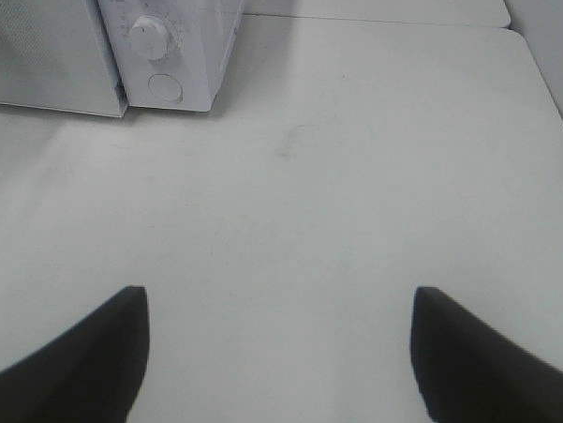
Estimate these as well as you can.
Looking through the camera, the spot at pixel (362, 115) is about 53.5 cm away.
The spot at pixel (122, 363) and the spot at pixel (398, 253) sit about 34.2 cm from each other.
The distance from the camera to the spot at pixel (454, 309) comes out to 10.5 cm.
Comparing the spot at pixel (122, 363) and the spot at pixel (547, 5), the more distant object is the spot at pixel (547, 5).
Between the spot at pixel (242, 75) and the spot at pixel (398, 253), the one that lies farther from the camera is the spot at pixel (242, 75).
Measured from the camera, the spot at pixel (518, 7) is 66.4 cm away.
